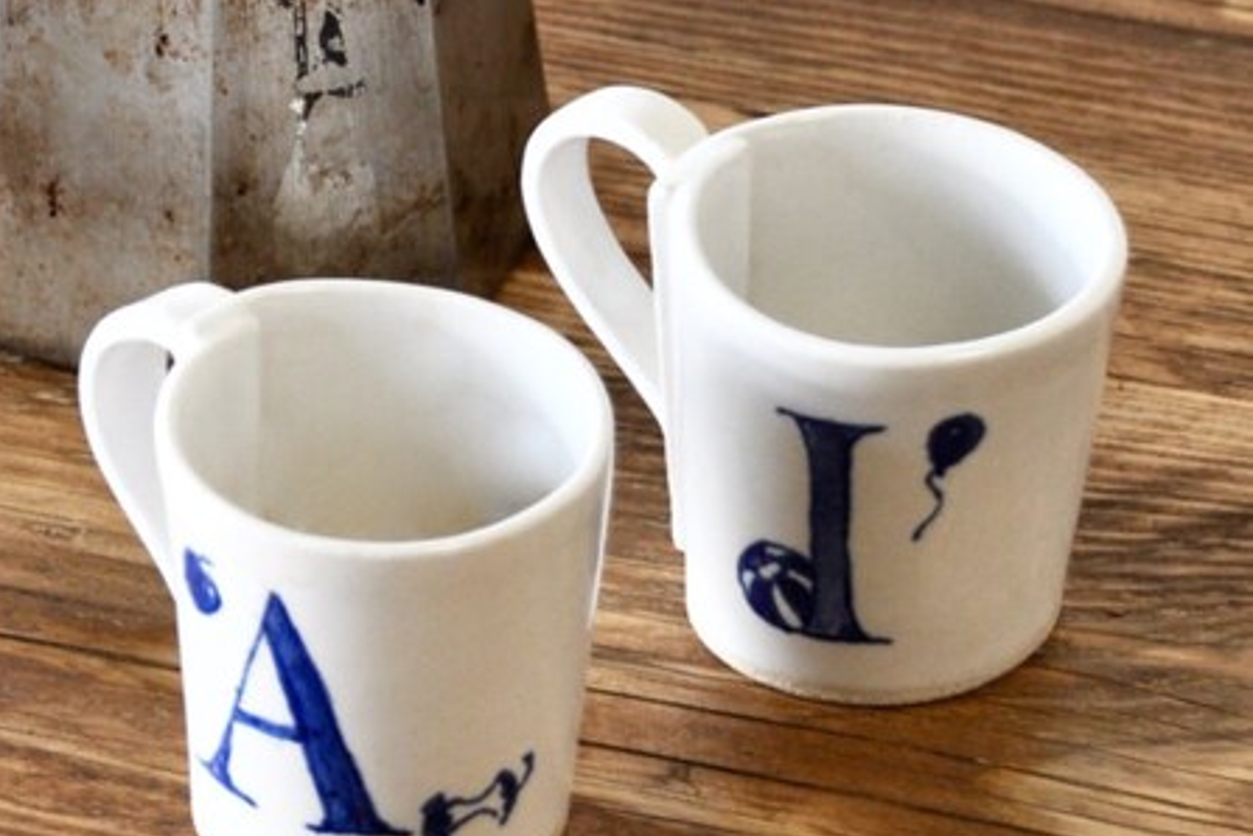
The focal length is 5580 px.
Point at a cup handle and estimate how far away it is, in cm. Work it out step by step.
Location: (590, 228)
Edge pixels: (598, 91), (660, 422)
Size in the image = √((660 − 598)² + (422 − 91)²) = 337 px
True size ≈ 4.5 cm
Depth = focal length × true size ÷ size in the image = 5580 × 4.5 ÷ 337 = 74.5 cm
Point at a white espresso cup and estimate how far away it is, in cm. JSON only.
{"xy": [363, 573], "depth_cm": 65.9}
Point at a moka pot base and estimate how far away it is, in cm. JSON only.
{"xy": [194, 74], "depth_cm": 74.7}
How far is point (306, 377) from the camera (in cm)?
70.7
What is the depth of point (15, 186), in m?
0.768
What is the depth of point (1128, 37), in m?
0.853
